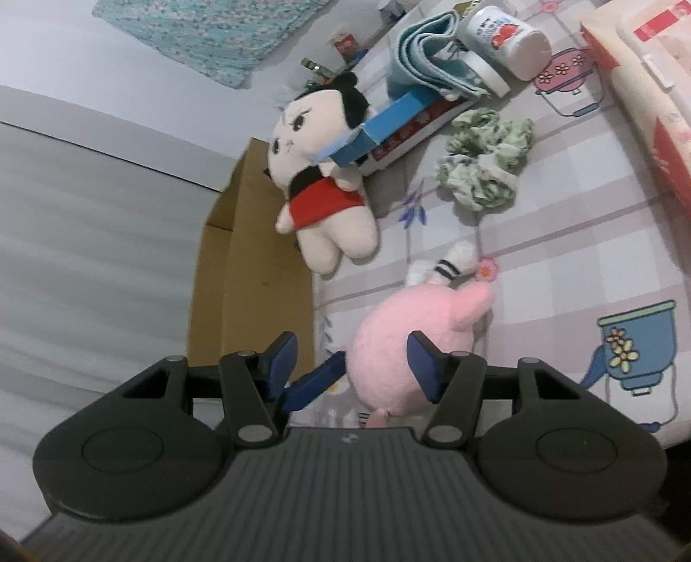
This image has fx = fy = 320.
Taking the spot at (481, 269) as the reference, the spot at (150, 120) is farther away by 0.979 metres.
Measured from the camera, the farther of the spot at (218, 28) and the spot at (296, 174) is the spot at (218, 28).
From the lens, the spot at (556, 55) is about 0.187 metres away.
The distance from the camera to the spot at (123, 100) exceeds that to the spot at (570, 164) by 0.943 metres.
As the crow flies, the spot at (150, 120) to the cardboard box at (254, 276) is 1.347 metres.
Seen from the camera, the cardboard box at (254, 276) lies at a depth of 0.385 metres.
